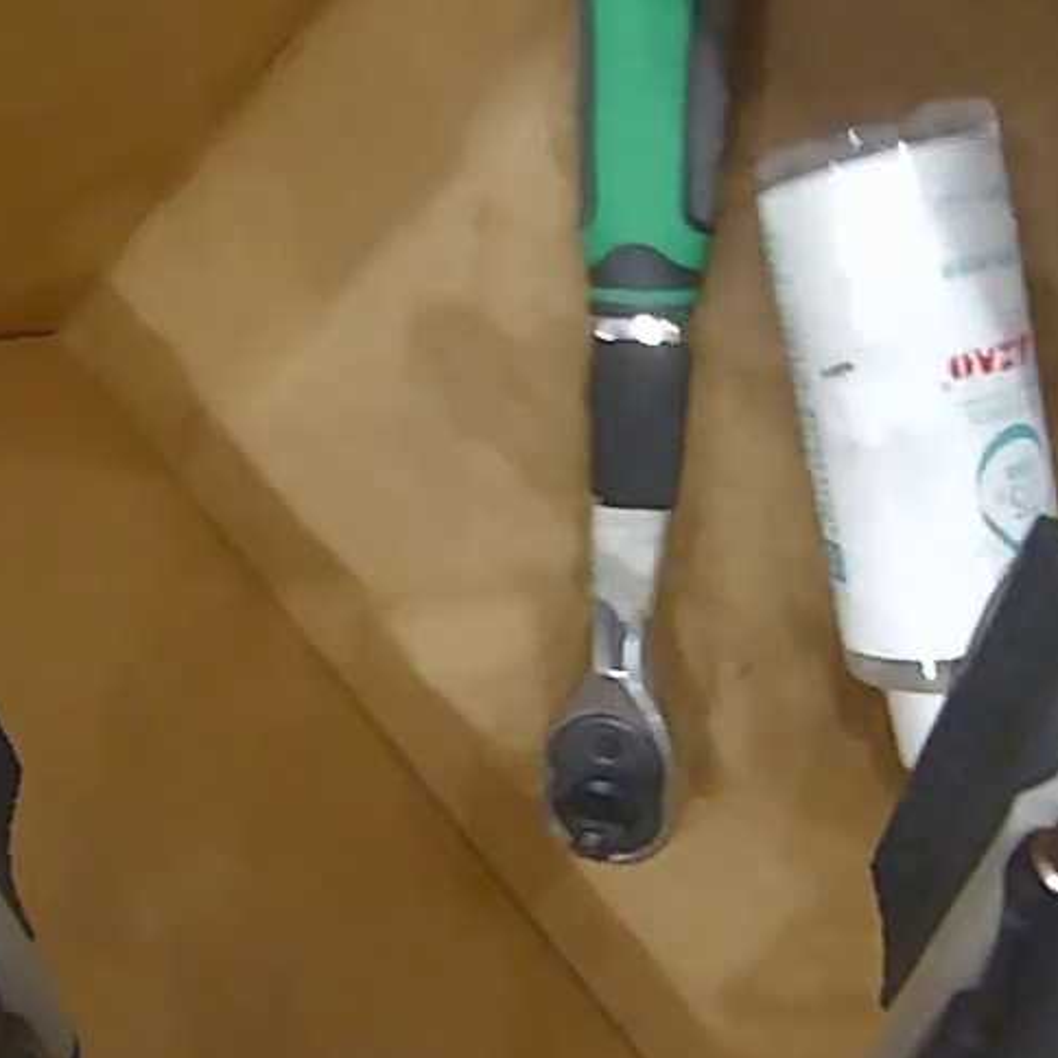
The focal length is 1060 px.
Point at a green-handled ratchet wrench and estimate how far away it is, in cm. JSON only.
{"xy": [648, 250], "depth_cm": 19.3}
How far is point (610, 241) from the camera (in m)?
0.19
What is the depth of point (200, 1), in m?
0.20
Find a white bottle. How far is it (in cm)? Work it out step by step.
Pixel: (912, 388)
Edges: (805, 452), (1044, 410)
Size in the image = √((1044 − 805)² + (452 − 410)²) = 243 px
Physical size ≈ 4.0 cm
Distance = focal length × physical size ÷ size in the image = 1060 × 4.0 ÷ 243 = 17.4 cm
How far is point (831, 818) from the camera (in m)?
0.23
